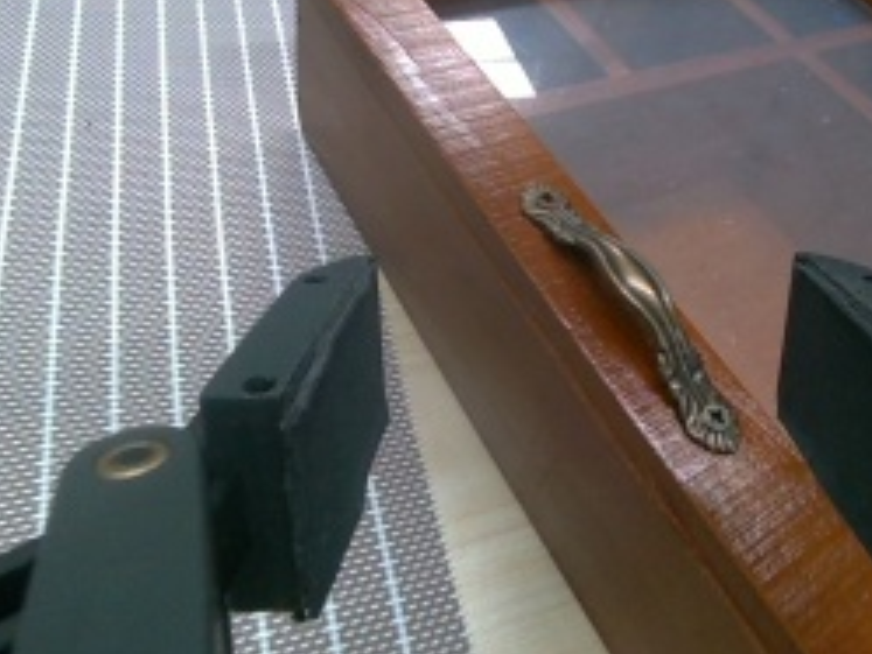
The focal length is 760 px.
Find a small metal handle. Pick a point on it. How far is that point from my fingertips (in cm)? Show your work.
Where the fingertips would meet: at (576, 313), depth: about 11.4 cm
Small metal handle: at (709, 421), depth: about 12.3 cm
Ahead = object depth - fingertip depth = 12.3 - 11.4 = 0.9 cm
Right of the fingertips: about 2.2 cm
Down from the fingertips: about 1.8 cm
Straight-line distance = sqrt(ahead^2 + right^2 + down^2) = sqrt(0.9^2 + 2.2^2 + 1.8^2) = 3.0 cm
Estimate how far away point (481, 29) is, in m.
0.197
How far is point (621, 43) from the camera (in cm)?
20.8
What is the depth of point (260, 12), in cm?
27.0
